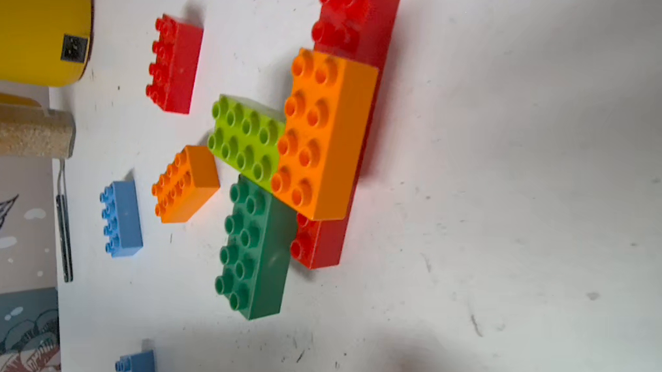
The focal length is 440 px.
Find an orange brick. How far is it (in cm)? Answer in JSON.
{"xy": [333, 83], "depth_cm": 17.6}
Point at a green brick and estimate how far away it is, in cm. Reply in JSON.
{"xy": [260, 224], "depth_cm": 21.5}
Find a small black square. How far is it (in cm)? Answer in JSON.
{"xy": [72, 42], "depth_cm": 51.1}
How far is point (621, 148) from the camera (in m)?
0.140
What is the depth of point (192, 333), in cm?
35.3
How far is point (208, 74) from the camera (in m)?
0.328
